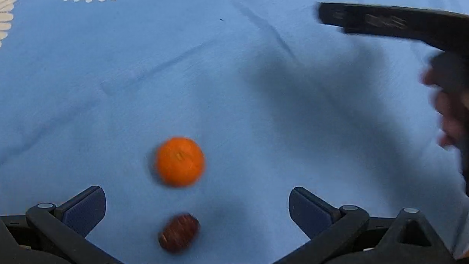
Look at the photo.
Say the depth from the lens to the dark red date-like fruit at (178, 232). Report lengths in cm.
about 18.3 cm

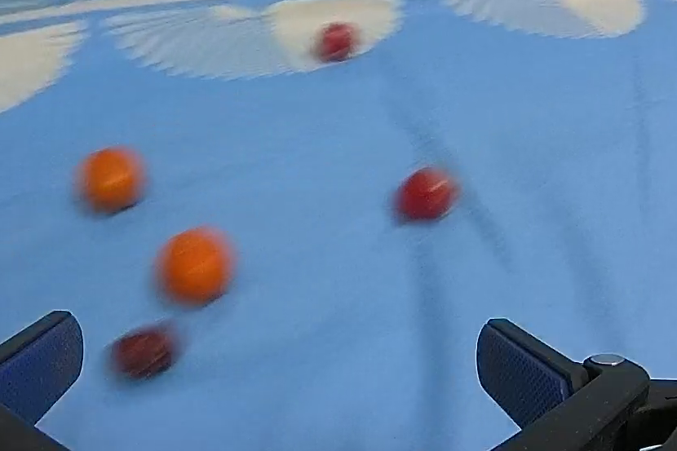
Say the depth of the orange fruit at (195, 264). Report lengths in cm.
about 28.7 cm

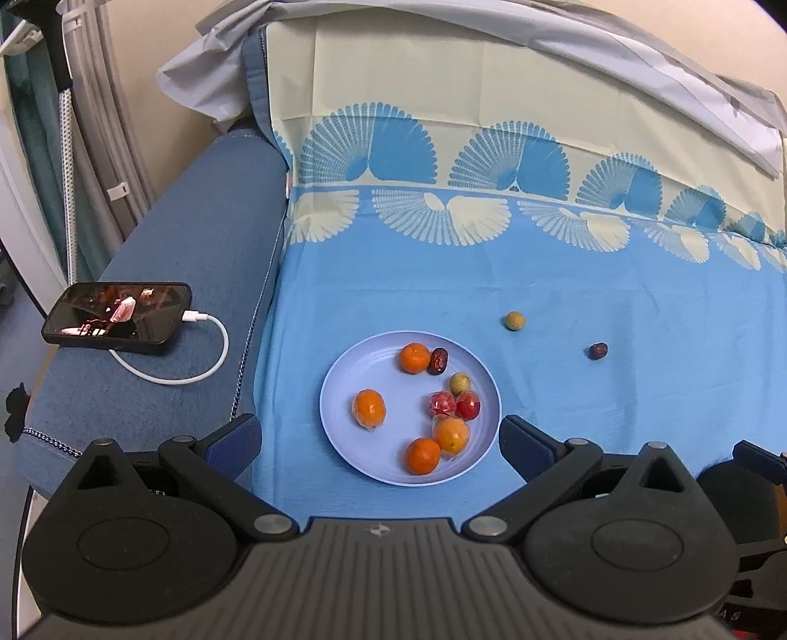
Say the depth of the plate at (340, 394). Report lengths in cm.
about 41.1 cm

